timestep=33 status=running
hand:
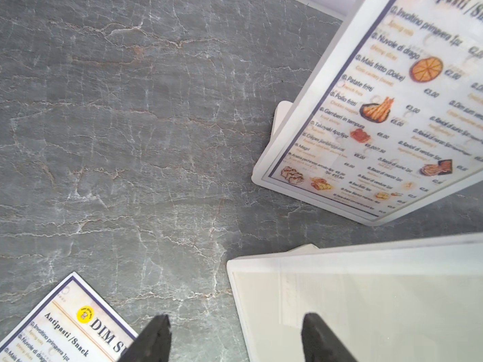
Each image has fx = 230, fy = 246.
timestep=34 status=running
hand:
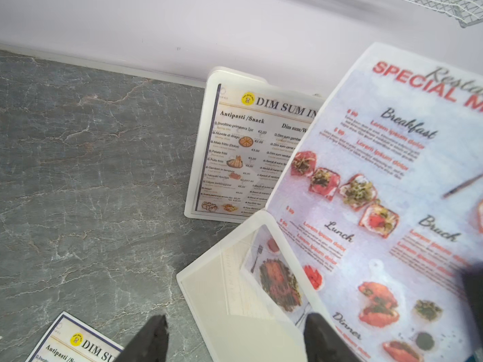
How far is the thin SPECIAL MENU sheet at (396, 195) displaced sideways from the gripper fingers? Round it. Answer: Right 10 centimeters.
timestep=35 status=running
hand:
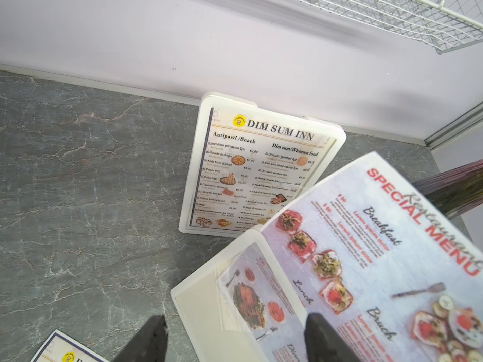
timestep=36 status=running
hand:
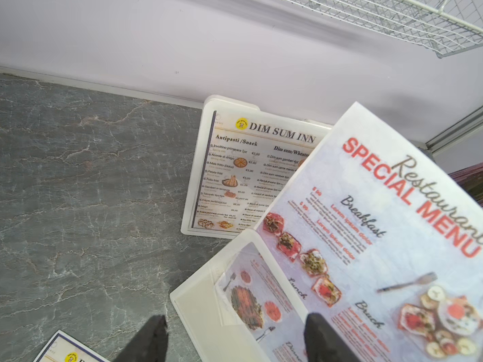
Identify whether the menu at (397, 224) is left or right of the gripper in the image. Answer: Right.
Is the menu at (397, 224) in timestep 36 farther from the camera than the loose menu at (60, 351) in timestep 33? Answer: No.
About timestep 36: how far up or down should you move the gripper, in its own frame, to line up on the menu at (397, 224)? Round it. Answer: Up 1 centimeter.
